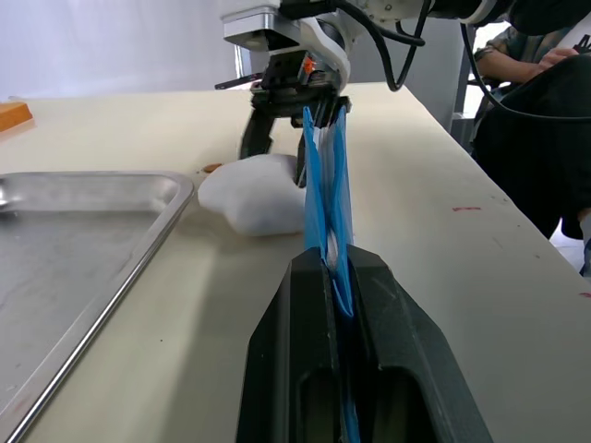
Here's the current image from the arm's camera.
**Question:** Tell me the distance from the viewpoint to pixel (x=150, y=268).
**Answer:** Close to 21.9 cm.

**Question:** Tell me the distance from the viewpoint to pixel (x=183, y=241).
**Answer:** Close to 24.3 cm.

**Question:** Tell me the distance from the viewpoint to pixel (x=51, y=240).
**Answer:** Close to 26.3 cm.

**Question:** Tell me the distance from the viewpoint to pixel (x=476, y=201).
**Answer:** Close to 26.0 cm.

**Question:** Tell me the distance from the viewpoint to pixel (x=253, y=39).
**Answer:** Close to 23.1 cm.

